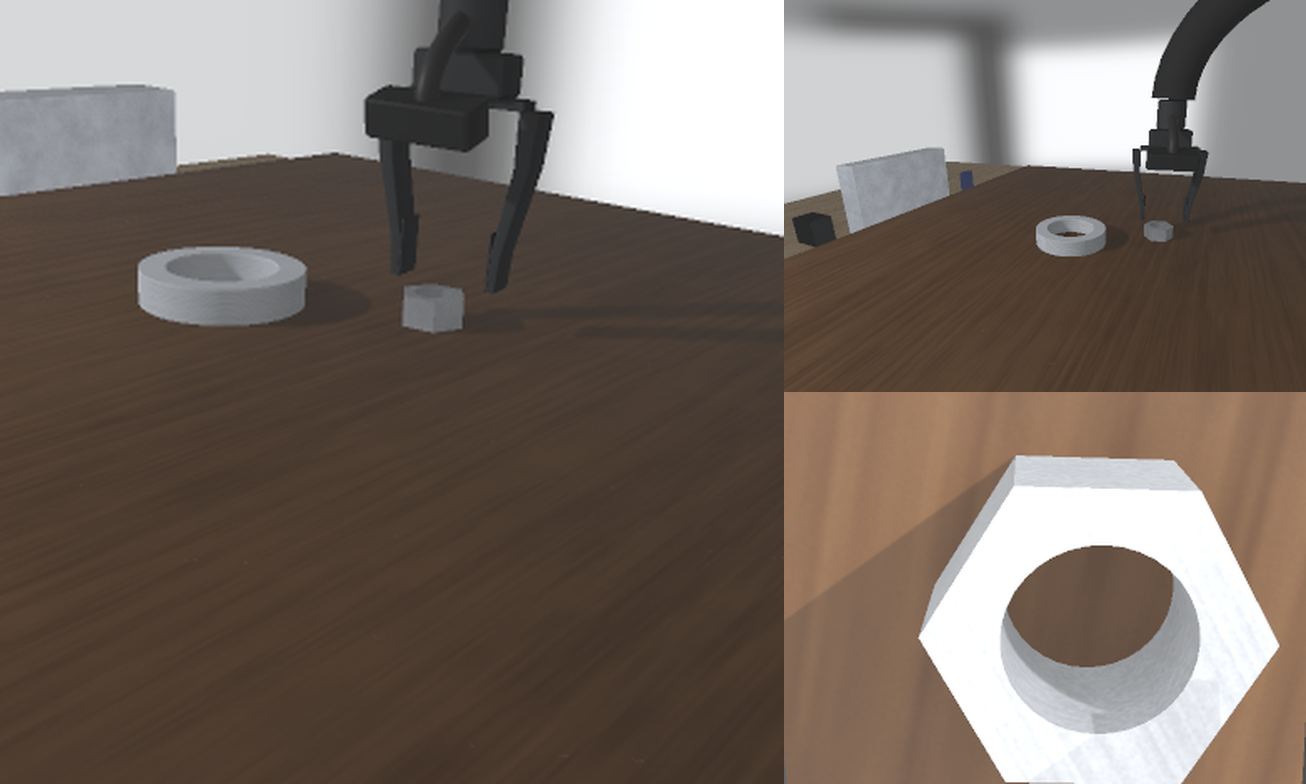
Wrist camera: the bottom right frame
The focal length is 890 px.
[request] Distance of the point at column 893, row 514 from the lens? Roughly is fine.
[reply] 126 mm.
[request] Measure the straight-line distance from the point at column 876, row 599 to the nut at column 1123, row 700. Roughly is fine.
[reply] 38 mm.
[request] How far away from the viewer does the nut at column 1123, row 700 sit? Roughly is fine.
[reply] 122 mm.
[request] Give the depth of the point at column 1305, row 416 relative to the camera. Roughly is fine.
[reply] 123 mm.
[request] Report the depth value at the point at column 921, row 514. Roughly is fine.
[reply] 126 mm.
[request] How far is the point at column 1264, row 748 located from the point at column 921, row 514? Roughly is fine.
[reply] 63 mm.
[request] How far off is the point at column 876, row 599 from whoever took this picture? Roughly is fine.
[reply] 130 mm.
